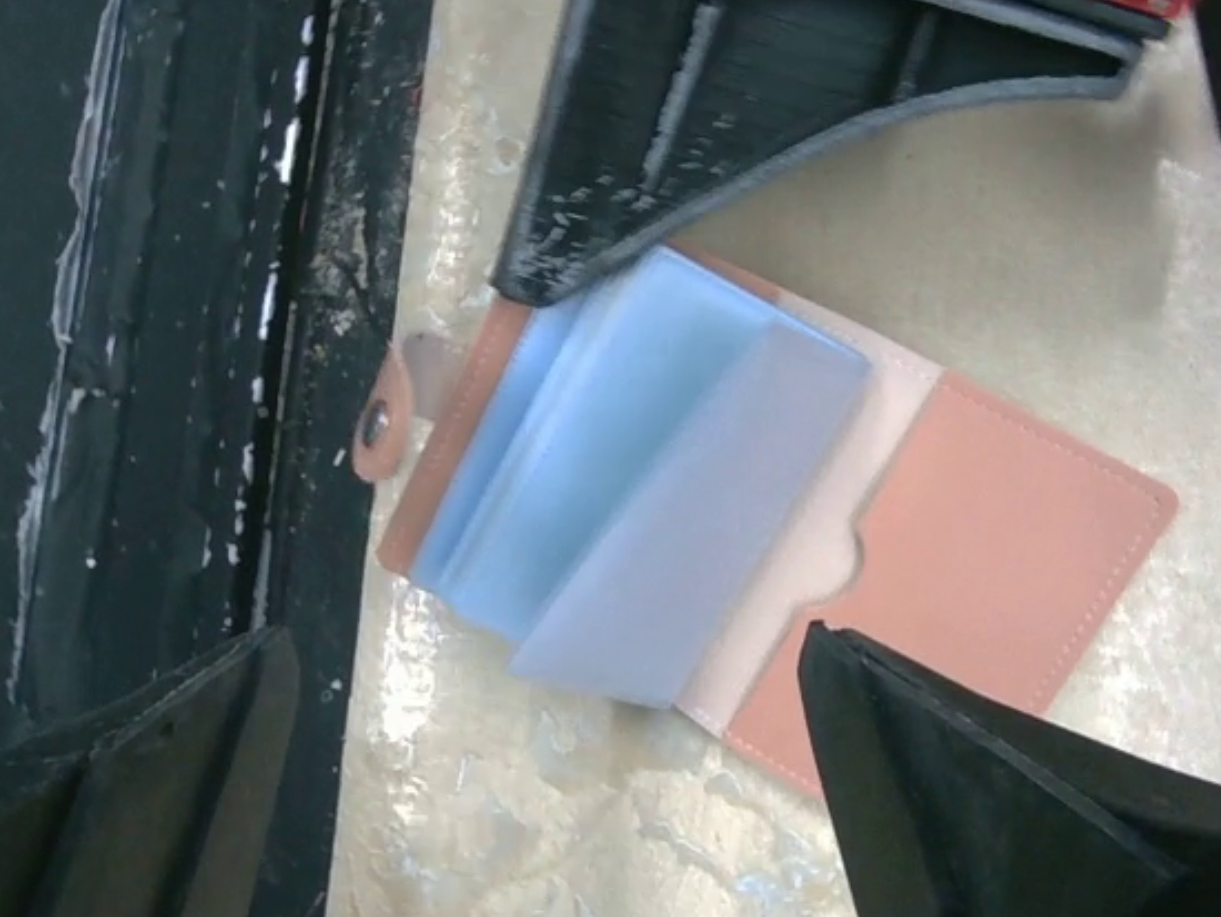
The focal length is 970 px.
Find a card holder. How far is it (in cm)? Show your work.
Position in the image: (964, 536)
Edge pixels: (725, 739), (911, 351)
Apparent size = sqrt((911 - 725)**2 + (739 - 351)**2) = 430 px
Actual size ~ 10.5 cm
Depth = focal length * actual size / apparent size = 970 * 10.5 / 430 = 23.7 cm
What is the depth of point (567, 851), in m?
0.251
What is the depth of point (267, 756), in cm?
13.3
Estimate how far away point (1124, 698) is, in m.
0.230
